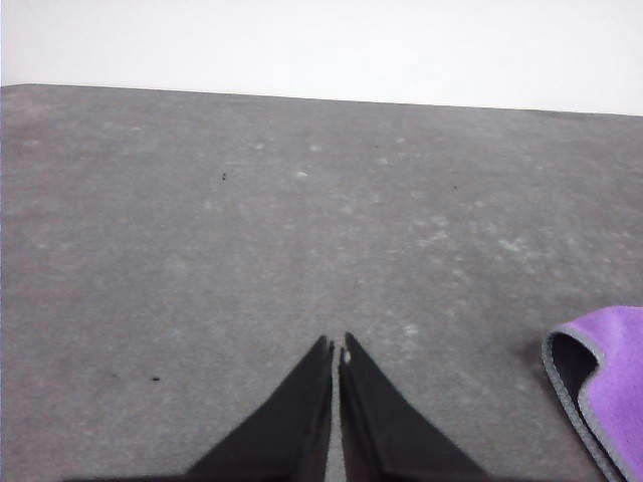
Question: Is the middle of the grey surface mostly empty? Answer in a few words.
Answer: Yes, it is mostly empty.

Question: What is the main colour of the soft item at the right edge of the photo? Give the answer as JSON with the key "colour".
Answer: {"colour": "purple"}

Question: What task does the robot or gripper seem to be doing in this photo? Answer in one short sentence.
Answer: It seems to be handling or folding a piece of fabric on a flat surface.

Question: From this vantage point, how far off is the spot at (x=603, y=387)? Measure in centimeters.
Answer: 24.0cm

